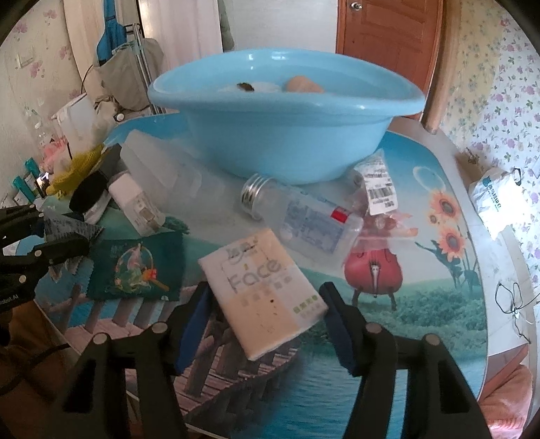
From where this photo was taken, how far away is the point at (x=343, y=316)? Report lengths in inches. Digits only.
3.3

From where this photo was taken, how far away is the point at (x=108, y=144)? Report lengths in inches. Digits only.
11.1

From where this photo was taken, how far away is the point at (x=409, y=153)? Report lengths in inches. Digits only.
9.0

From where this photo was taken, how far away is the point at (x=329, y=302)? Report lengths in inches. Digits only.
3.8

From where this photo was taken, how far away is the point at (x=359, y=370)? Report lengths in inches. Digits only.
2.3

From where this photo was taken, how far away is the point at (x=105, y=98)? Report lengths in inches. Digits only.
24.4

Compute the depth of the point at (x=378, y=102) in camera coordinates. Report lengths in inches. Digits only.
3.5

dist the point at (x=409, y=153) to the point at (x=343, y=316)? Report lengths in inches. Digits only.
9.6

